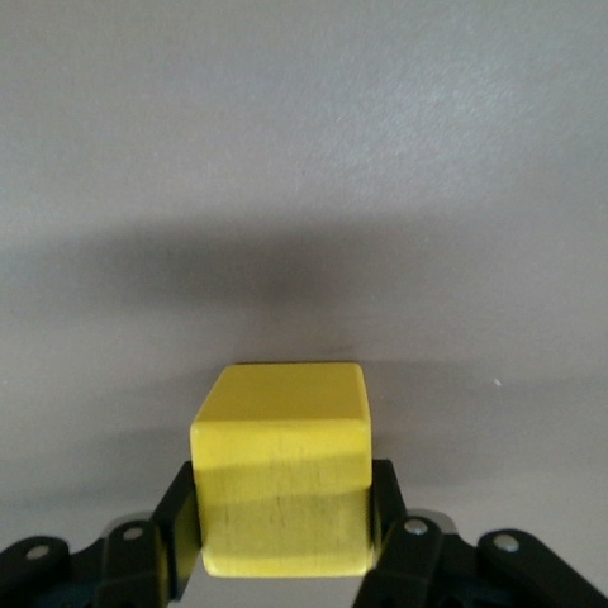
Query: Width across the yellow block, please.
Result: 5 cm
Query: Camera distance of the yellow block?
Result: 13 cm
